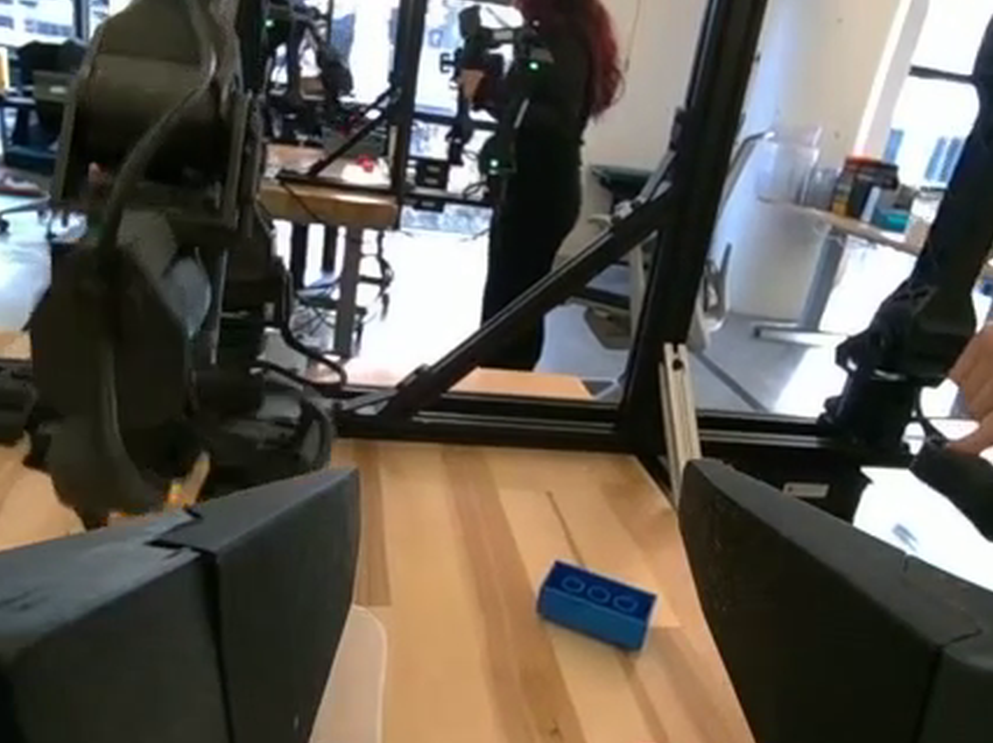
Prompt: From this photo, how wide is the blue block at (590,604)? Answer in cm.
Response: 3.5 cm

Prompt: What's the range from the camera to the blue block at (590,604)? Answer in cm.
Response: 44.4 cm

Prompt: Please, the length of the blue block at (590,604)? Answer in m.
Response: 0.064 m

